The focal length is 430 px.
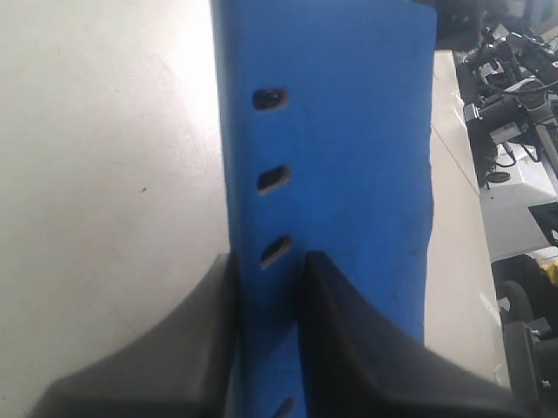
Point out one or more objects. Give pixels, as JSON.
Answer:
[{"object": "binder", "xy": [349, 158]}]

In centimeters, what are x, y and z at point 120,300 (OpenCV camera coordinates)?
(-6.1, 4.3, 16.8)

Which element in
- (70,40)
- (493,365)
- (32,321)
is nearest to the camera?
(32,321)

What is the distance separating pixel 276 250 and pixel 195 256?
95 mm

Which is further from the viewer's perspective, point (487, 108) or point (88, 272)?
point (487, 108)

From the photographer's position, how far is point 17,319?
14.0 centimetres

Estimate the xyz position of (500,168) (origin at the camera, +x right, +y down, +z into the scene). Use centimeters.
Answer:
(54.7, -5.2, 106.4)

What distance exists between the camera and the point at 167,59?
25.9 centimetres

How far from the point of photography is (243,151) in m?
0.106

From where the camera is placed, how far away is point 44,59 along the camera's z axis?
193 mm

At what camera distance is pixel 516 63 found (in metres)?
0.991

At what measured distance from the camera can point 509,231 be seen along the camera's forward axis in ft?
3.556

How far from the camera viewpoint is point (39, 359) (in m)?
0.139

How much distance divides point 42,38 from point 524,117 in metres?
0.957

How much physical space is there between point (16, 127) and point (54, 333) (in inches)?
3.19

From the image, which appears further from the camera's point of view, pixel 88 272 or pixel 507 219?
pixel 507 219

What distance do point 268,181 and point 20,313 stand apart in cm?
9.5

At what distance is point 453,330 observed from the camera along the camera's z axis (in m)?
0.385
